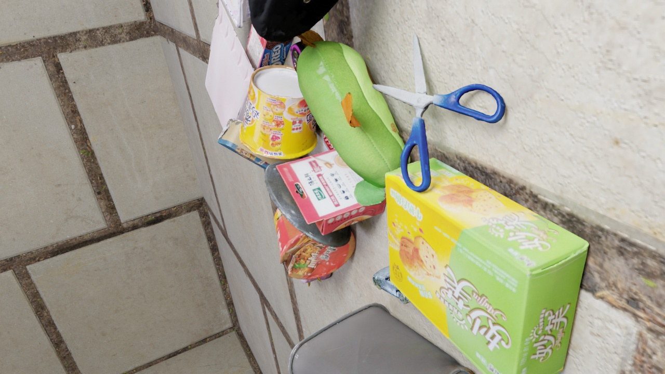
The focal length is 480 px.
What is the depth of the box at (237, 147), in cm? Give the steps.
Endpoints: (227, 122), (288, 161)
True size ≈ 14.0 cm
Size in the image = √((288 − 227)² + (161 − 122)²) = 72 px
Distance from the camera = focal length × true size / size in the image = 480 × 14.0 / 72 = 93.3 cm
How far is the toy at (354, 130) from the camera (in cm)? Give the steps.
Endpoints: (300, 37), (384, 197)
True size ≈ 22.1 cm
Size in the image = √((384 − 300)² + (197 − 37)²) = 181 px
Distance from the camera = focal length × true size / size in the image = 480 × 22.1 / 181 = 58.6 cm
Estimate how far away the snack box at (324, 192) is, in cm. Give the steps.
Endpoints: (313, 155), (351, 224)
True size ≈ 11.7 cm
Size in the image = √((351 − 313)² + (224 − 155)²) = 79 px
Distance from the camera = focal length × true size / size in the image = 480 × 11.7 / 79 = 71.1 cm
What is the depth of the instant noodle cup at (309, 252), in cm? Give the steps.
Endpoints: (273, 219), (355, 246)
True size ≈ 15.7 cm
Size in the image = √((355 − 273)² + (246 − 219)²) = 86 px
Distance from the camera = focal length × true size / size in the image = 480 × 15.7 / 86 = 87.6 cm
